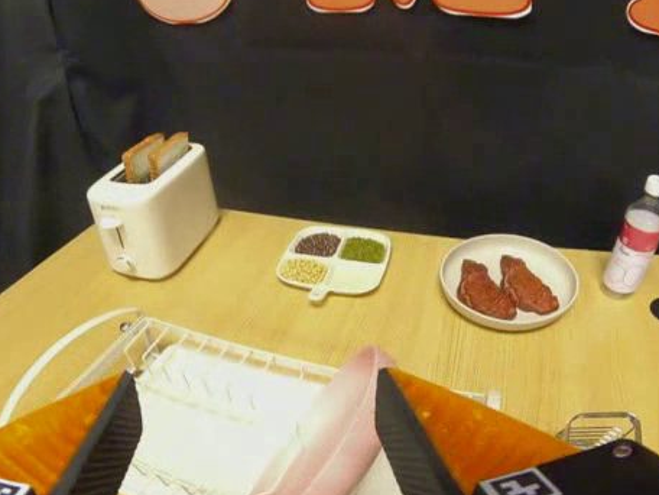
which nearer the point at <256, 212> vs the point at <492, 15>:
the point at <492, 15>
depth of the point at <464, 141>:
742mm
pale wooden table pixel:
<617, 369>
